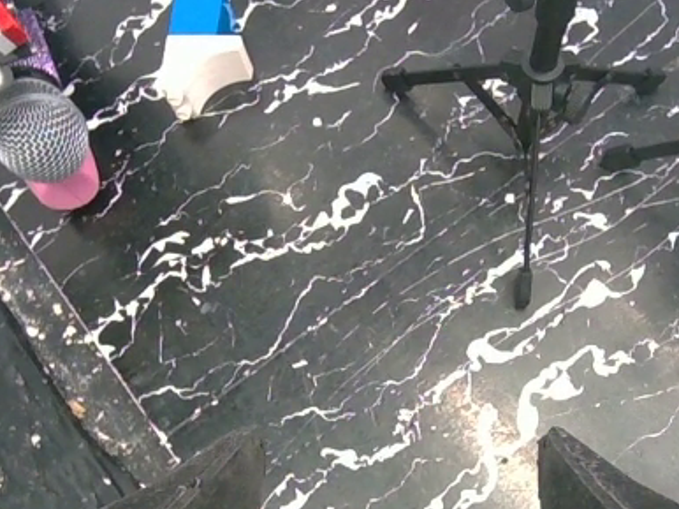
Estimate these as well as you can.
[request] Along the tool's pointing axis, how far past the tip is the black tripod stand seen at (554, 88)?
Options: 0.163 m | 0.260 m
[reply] 0.260 m
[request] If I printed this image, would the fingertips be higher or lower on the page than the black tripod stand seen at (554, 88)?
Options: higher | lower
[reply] lower
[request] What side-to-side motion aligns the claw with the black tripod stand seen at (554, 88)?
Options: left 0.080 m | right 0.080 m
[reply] right 0.080 m
